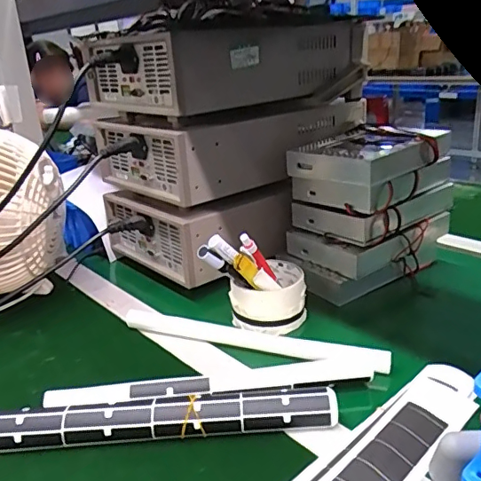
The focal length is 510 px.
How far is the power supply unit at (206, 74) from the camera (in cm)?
71.1
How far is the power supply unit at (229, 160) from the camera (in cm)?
75.4
